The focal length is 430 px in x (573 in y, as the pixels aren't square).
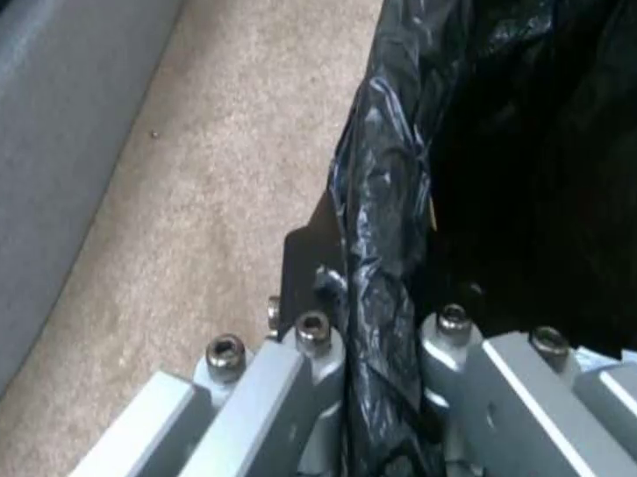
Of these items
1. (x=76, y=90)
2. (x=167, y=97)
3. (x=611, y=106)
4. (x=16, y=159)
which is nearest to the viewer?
(x=611, y=106)

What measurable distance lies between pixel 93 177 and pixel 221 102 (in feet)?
0.573

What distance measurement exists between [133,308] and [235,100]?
238 mm

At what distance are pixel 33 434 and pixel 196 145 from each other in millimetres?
295

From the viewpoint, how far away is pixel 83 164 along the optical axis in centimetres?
47.2

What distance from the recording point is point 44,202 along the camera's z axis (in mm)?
422

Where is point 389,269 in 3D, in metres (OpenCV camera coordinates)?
(0.017, 0.006, 0.107)

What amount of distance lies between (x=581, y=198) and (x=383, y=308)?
18.7cm

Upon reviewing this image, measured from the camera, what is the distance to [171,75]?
0.593 metres

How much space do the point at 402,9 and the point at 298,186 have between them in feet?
1.196

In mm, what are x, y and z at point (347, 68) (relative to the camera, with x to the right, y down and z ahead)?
(37, -167, 559)

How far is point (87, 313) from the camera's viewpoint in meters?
0.452

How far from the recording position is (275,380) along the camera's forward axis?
86 mm

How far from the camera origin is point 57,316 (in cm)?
45.4

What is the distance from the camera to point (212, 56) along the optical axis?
0.599m

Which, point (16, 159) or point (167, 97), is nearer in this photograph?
point (16, 159)

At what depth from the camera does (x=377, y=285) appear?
105 mm

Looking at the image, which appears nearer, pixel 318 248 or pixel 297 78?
pixel 318 248

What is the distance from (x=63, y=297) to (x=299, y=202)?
27.5 cm

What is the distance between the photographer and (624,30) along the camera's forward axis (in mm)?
207

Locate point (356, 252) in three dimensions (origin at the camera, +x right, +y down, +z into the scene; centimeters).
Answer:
(0.9, 0.3, 10.9)

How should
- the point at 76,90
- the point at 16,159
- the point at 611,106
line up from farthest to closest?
1. the point at 76,90
2. the point at 16,159
3. the point at 611,106
